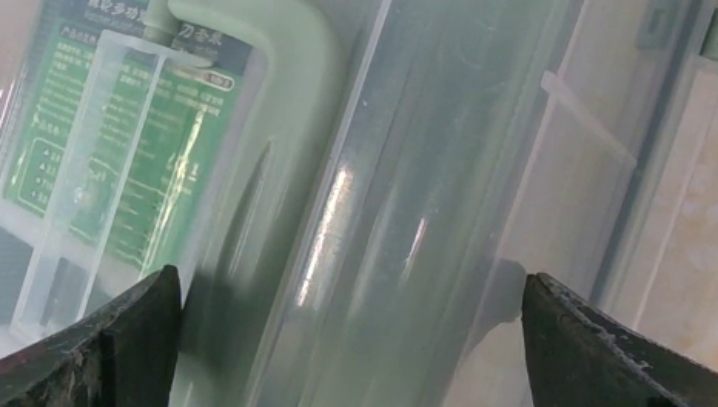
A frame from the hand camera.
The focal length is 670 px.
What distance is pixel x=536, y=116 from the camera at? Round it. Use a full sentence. Looking through the camera, pixel x=536, y=116 is about 0.13 m away.
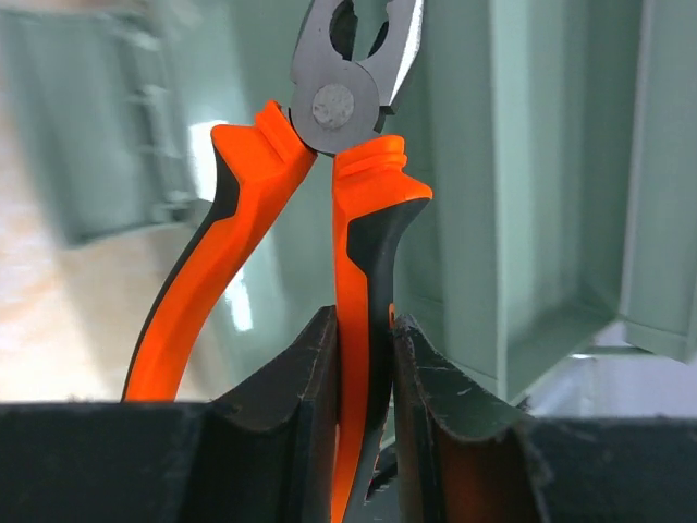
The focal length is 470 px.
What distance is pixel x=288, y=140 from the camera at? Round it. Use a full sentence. Looking through the camera, pixel x=288, y=140 is about 0.14 m away.
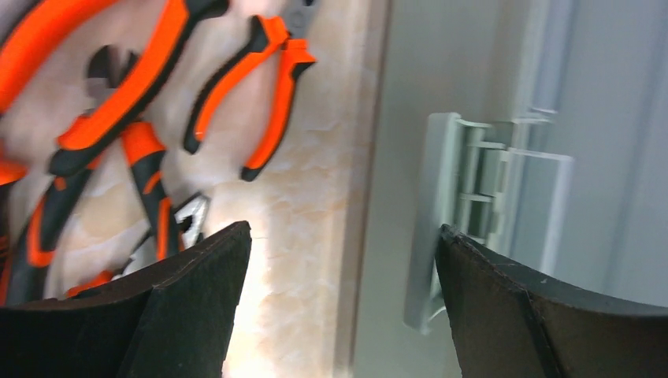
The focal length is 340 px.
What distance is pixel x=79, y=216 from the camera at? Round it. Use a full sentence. Looking through the camera, pixel x=79, y=216 is about 0.19 m away.
